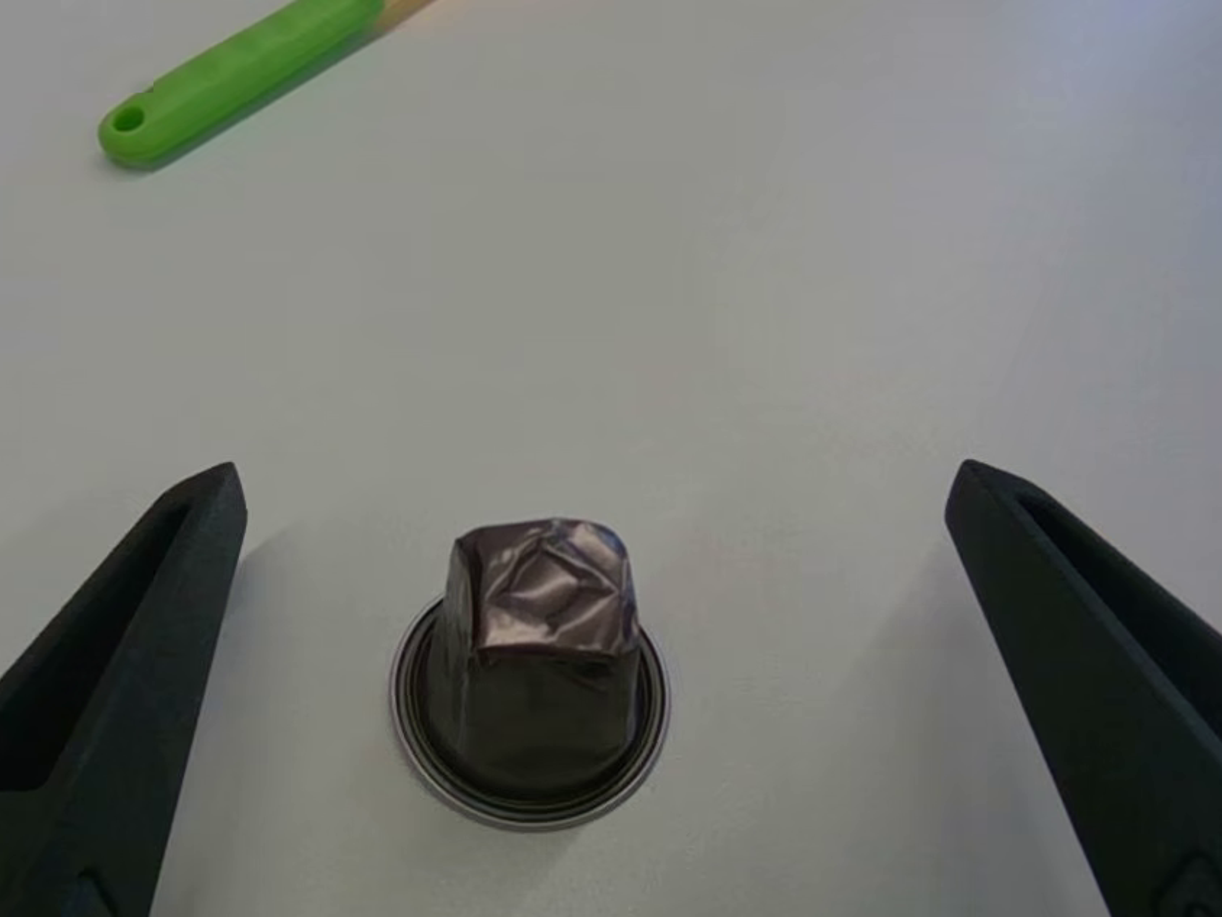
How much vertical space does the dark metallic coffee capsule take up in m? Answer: 0.027
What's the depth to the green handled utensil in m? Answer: 0.191
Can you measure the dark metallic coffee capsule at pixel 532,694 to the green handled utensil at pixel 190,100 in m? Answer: 0.155
